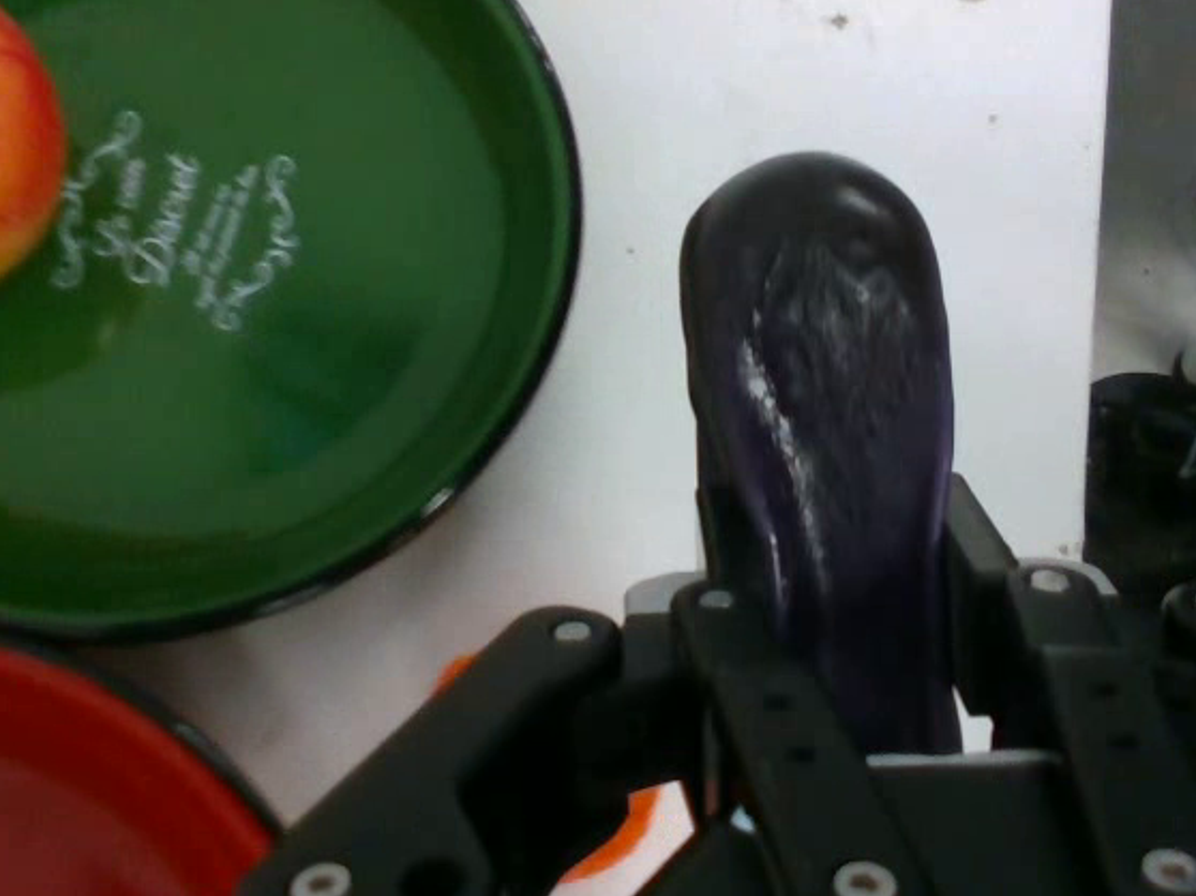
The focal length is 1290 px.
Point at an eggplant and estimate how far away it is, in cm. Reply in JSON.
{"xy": [819, 470], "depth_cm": 17.1}
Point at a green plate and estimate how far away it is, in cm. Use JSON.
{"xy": [264, 318], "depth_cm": 34.8}
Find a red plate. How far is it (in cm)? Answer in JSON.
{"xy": [48, 813], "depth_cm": 30.1}
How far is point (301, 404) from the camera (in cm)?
34.3
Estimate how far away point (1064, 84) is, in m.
0.401
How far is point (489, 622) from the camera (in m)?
0.338
